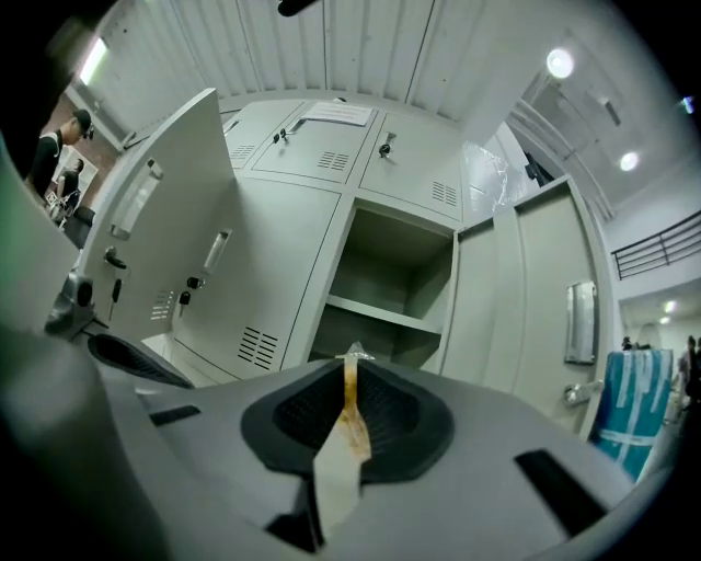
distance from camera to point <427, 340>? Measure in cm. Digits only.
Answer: 41.3
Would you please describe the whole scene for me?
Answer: A gripper with black fingertips is in front of a bank of pale grey metal lockers, holding something thin and pale with a brownish-yellow part. Some locker doors are open, one of them showing empty shelves, and keys hang from several locks. People in dark clothing are off to the left, and a blue wrapped object stands on the right under bright ceiling lights.
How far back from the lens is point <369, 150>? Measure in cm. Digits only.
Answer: 37.7
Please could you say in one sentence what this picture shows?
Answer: It shows a wide-angle view from a gripper facing grey metal lockers, some with their doors open.
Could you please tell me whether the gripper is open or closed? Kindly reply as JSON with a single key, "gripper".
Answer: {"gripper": "closed"}
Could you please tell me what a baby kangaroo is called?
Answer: A joey.
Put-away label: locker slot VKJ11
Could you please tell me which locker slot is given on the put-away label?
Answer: The locker slot on the label is VKJ11.
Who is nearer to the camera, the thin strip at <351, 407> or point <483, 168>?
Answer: thin strip at <351, 407>
